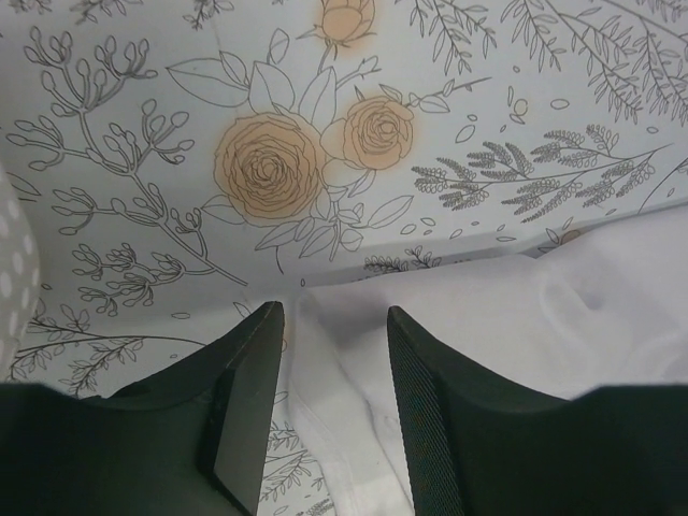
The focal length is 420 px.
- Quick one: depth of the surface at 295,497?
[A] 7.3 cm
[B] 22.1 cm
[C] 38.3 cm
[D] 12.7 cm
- B
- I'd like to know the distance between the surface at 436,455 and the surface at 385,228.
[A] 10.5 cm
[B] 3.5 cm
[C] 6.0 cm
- A
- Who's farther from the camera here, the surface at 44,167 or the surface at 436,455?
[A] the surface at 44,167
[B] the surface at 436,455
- A
